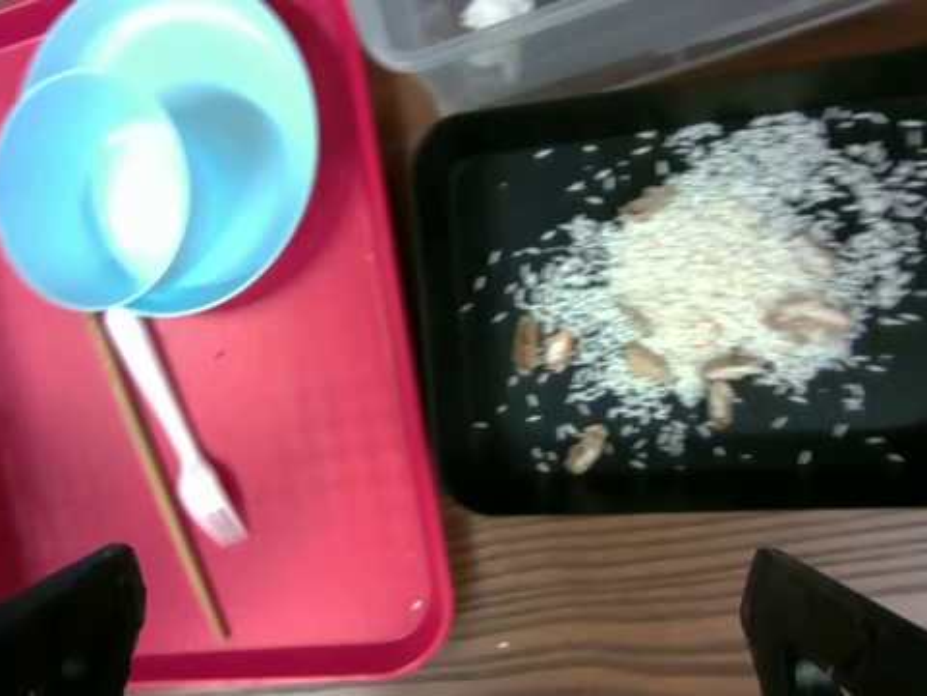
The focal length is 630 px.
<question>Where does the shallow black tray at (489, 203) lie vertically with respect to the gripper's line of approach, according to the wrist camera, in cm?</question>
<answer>Up 0.4 cm</answer>
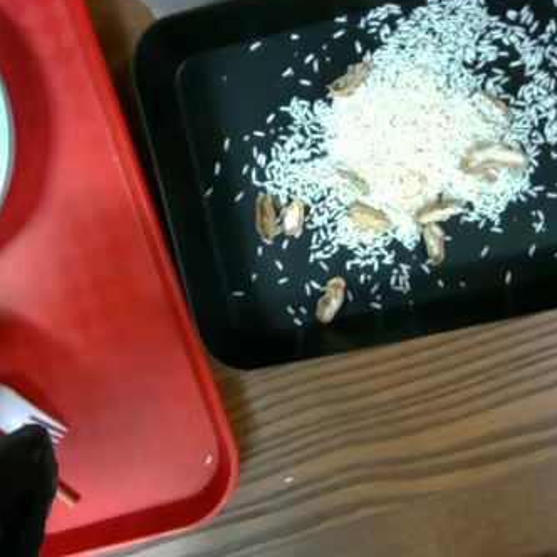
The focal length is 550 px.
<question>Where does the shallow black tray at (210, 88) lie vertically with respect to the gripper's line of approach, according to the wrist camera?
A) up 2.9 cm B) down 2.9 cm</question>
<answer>A</answer>
